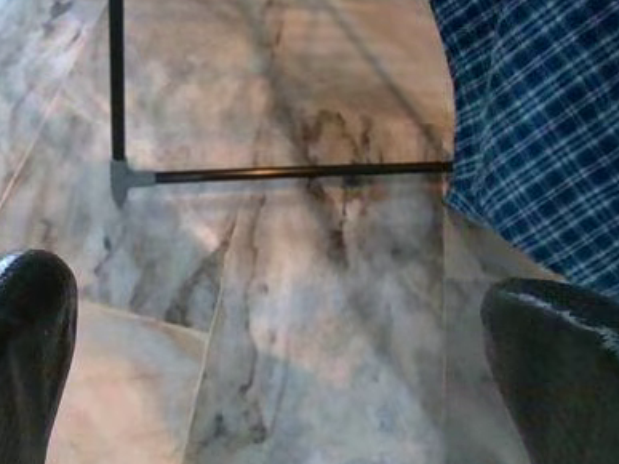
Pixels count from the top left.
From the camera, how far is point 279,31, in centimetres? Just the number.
114
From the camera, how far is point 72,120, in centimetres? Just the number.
90
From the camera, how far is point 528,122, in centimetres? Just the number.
45
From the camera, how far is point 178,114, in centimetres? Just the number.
96
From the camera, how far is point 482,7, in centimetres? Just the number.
47
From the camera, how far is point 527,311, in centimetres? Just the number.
9
